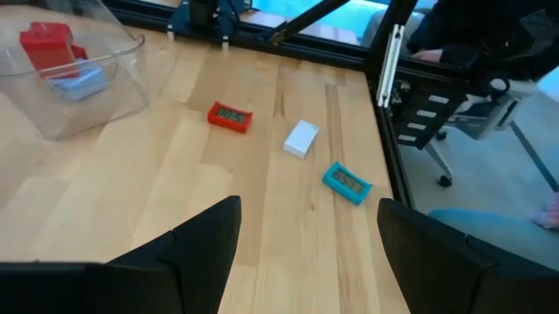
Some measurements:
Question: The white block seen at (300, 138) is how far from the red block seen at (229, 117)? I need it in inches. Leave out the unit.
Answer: 4.5

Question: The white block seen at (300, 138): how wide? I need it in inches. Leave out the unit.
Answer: 1.4

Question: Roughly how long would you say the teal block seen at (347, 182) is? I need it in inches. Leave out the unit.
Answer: 2.6

